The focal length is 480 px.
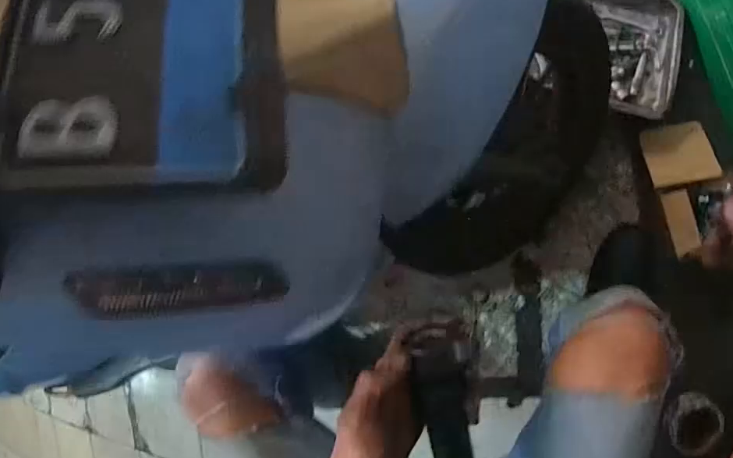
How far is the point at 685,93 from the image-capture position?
785 millimetres

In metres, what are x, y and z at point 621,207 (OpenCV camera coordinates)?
(0.475, -0.042, 0.809)

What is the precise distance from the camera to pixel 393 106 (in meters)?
0.33

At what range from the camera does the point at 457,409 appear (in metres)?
0.34

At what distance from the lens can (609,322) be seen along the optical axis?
345mm

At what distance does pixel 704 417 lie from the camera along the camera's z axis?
2.105ft

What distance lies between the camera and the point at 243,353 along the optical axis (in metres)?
0.52

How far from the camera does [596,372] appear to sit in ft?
1.08

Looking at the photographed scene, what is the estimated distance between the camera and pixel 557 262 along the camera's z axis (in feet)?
2.77

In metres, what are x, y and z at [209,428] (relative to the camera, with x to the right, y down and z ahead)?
(-0.183, 0.221, 0.489)

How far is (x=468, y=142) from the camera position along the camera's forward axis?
0.45 m

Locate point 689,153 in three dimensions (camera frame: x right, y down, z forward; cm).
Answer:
(58.0, -14.1, 72.1)
